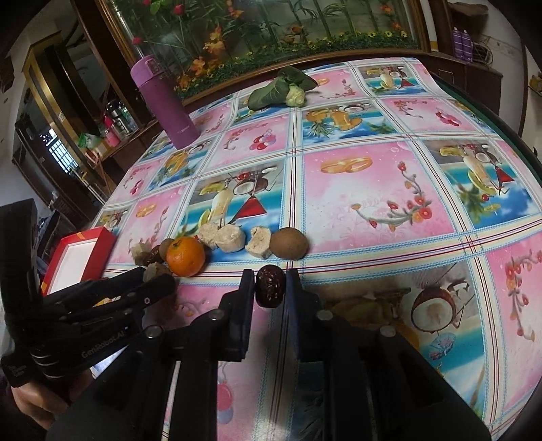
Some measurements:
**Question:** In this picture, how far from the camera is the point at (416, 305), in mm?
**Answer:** 96

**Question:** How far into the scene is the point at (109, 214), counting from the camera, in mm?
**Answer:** 344

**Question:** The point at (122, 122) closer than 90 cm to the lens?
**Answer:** no

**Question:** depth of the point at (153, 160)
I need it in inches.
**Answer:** 17.1

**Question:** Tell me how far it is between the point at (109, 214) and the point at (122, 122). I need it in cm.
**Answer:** 157.1

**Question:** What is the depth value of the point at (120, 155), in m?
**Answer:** 1.315

